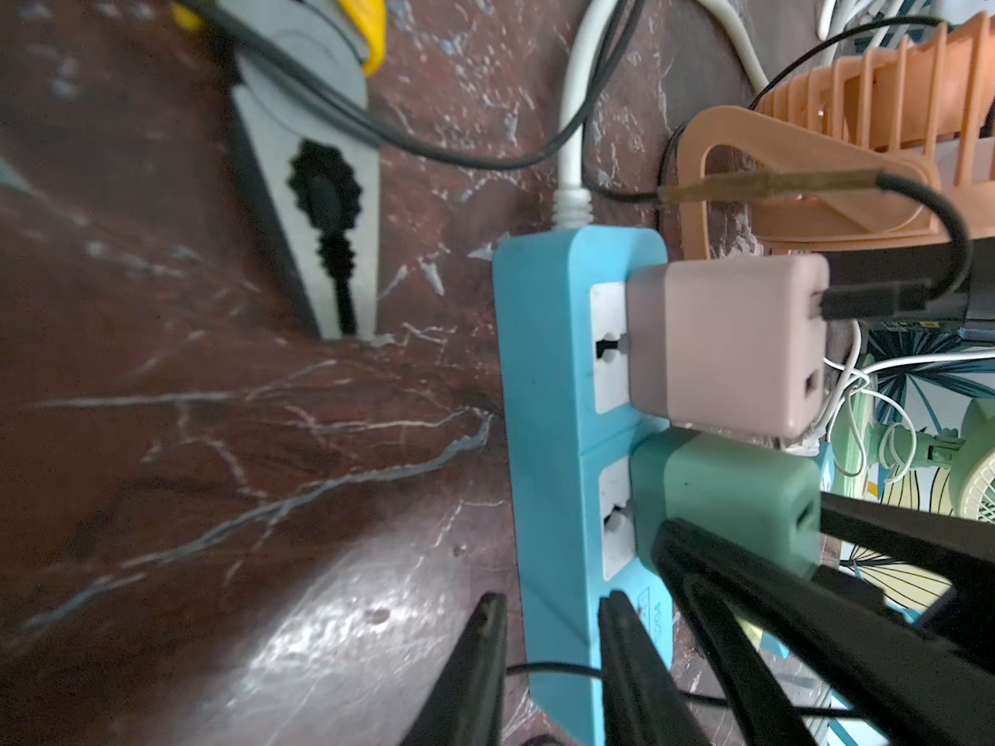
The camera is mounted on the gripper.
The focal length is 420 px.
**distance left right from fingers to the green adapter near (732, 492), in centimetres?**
Close to 4.6 centimetres right.

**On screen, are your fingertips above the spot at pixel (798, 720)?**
Yes.

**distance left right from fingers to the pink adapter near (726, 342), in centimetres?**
Close to 4.4 centimetres right.

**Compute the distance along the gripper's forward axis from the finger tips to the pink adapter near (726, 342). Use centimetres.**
3.4 centimetres forward.

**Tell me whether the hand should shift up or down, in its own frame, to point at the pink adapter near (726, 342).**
The gripper should go up.

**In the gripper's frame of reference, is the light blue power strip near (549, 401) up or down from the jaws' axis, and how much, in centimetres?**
Go 2.7 centimetres up.

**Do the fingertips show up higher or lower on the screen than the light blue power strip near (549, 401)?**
The fingertips are lower in the shot.

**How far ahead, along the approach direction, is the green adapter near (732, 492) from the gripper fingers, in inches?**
Still 0.8 inches.

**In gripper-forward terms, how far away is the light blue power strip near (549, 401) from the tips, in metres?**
Roughly 0.040 metres.

